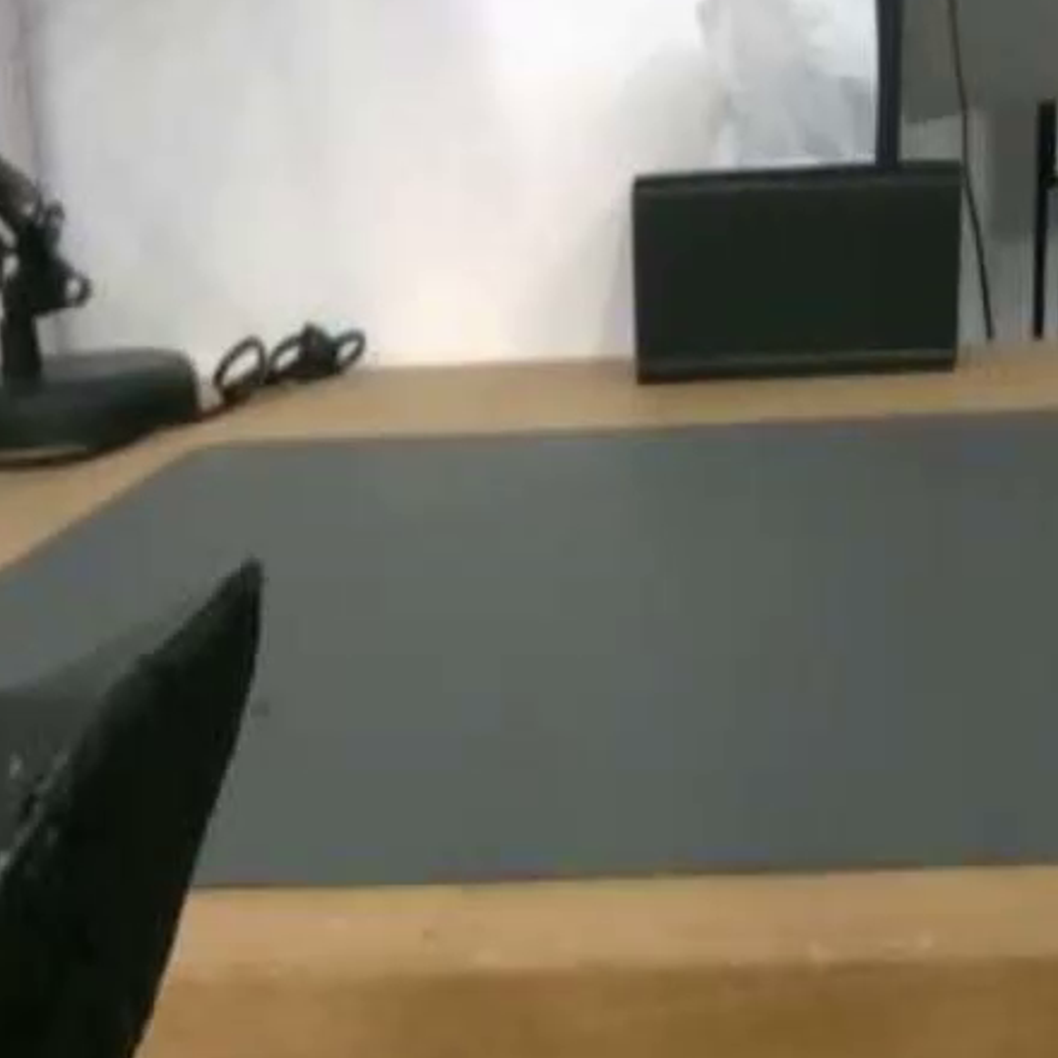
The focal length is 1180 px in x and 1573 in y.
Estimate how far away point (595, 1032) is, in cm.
22.1
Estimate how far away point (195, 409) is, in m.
0.71
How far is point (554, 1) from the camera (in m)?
0.80
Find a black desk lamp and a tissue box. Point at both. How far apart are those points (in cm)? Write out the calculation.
Black desk lamp: at (82, 402), depth ~ 64.6 cm
Tissue box: at (797, 270), depth ~ 71.1 cm
Difference in the image plane ~ 41.1 cm
Depth difference = 71.1 - 64.6 = 6.5 cm
Straight-line distance = sqrt(difference in the image plane**2 + depth difference**2) = sqrt(41.1**2 + 6.5**2) = 41.6 cm
